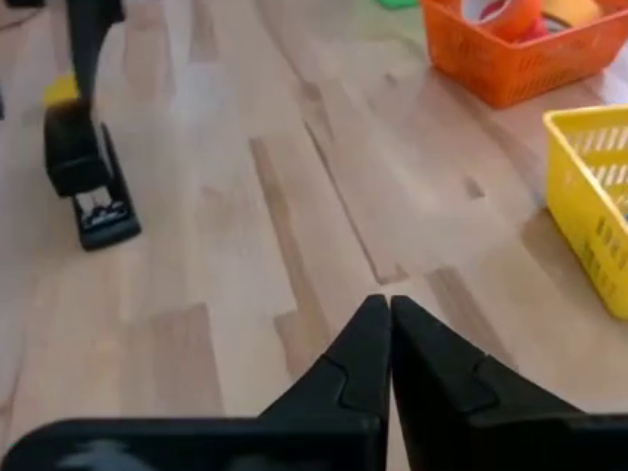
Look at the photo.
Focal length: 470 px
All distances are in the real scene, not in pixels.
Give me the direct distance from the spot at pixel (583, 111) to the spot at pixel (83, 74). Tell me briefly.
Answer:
10.9 in or so.
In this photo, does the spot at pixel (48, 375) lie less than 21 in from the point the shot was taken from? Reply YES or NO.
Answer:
YES.
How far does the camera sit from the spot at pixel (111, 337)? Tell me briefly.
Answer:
Looks like 9.4 in.
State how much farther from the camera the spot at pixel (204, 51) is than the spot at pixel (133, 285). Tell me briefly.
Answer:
I'd say 7.3 in.
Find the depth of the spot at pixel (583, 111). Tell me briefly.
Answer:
Approximately 9.6 in.
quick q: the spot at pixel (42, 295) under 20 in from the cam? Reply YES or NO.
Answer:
YES.
